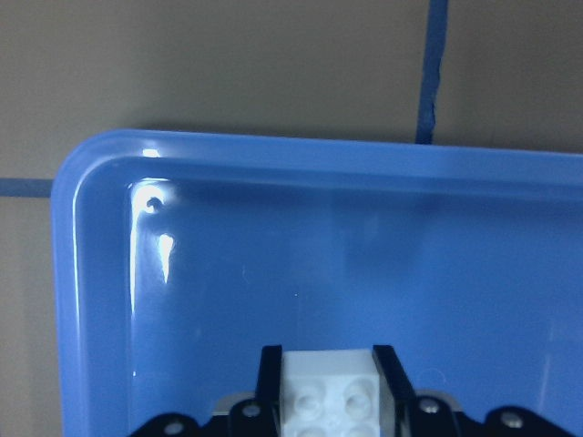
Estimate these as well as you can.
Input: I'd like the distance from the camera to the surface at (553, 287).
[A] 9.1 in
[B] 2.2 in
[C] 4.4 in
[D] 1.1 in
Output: [A]
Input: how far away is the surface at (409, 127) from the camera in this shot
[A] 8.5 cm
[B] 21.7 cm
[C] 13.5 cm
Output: [B]
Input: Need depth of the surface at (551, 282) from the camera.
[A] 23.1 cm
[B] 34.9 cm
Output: [A]
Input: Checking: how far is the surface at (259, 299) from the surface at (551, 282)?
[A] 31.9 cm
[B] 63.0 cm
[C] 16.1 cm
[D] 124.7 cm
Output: [C]
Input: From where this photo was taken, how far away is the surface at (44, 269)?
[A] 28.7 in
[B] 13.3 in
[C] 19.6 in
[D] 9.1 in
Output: [D]
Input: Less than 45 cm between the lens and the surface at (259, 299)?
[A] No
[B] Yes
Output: [B]
